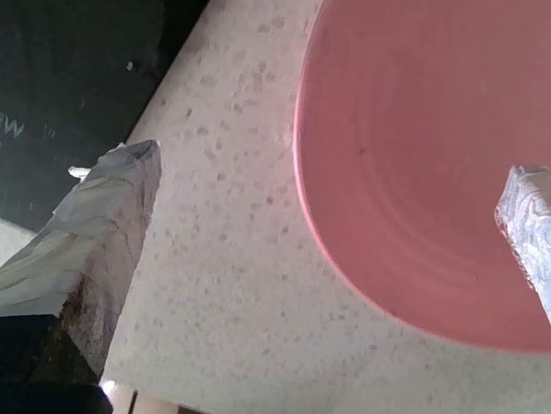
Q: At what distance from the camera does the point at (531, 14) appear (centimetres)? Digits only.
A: 14.1
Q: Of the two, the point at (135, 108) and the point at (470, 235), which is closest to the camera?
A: point at (135, 108)
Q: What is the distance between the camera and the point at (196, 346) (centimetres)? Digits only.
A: 25.3
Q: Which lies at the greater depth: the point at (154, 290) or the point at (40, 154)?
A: point at (154, 290)
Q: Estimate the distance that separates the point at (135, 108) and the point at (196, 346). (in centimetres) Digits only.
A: 14.0
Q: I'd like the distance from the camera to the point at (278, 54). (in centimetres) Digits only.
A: 15.1
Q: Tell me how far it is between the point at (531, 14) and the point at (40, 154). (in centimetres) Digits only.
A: 17.0
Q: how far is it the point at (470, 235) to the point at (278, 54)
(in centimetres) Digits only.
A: 10.7
